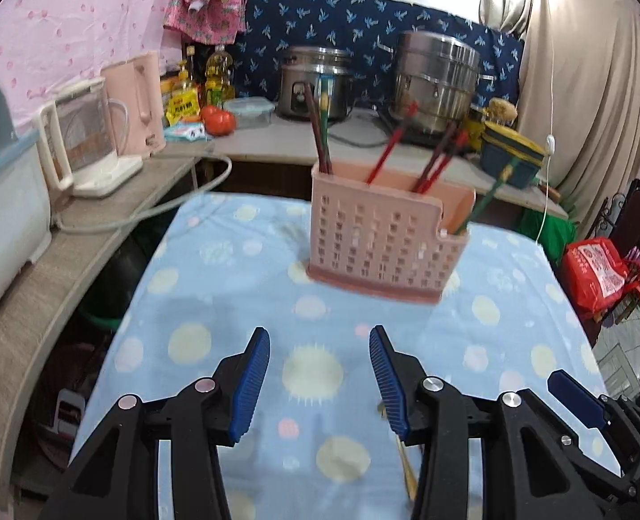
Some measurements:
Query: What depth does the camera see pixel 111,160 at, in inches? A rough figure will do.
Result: about 16 in
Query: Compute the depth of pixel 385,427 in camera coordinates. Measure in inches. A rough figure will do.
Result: about 9 in
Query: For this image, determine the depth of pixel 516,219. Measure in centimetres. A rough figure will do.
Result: about 77 cm
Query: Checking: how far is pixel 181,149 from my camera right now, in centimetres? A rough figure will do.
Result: about 54 cm
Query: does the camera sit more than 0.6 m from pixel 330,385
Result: no
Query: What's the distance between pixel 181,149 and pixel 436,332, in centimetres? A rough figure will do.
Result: about 63 cm
